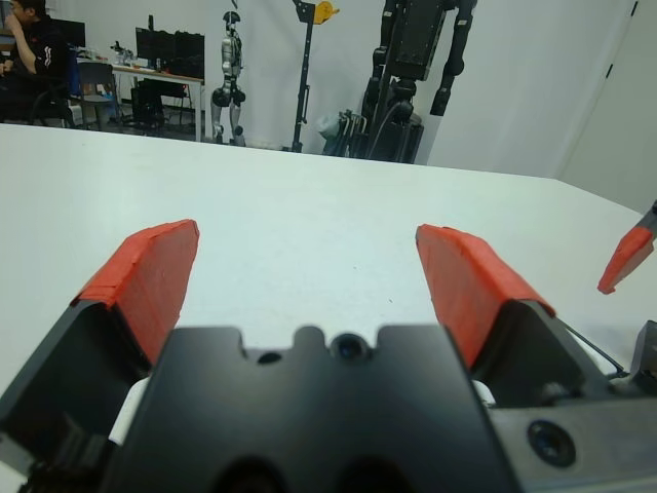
A string stretched from the surface at x=291, y=102 to the surface at x=423, y=64 would measure 1.57 m.
The estimated depth of the surface at x=558, y=87 from the camera is 2.37 m.
The estimated depth of the surface at x=185, y=71 from the camera is 2.92 m.
Between the surface at x=16, y=256 and the surface at x=283, y=100, the one that lies farther from the camera is the surface at x=283, y=100.
From the lens, the surface at x=291, y=102 is about 2.91 m away.
The surface at x=153, y=38 has a depth from the camera of 2.80 m.
Relative to the camera, the surface at x=423, y=64 sits at a depth of 1.63 m.
The estimated distance from the surface at x=16, y=256 to the surface at x=283, y=100 is 3.08 m.
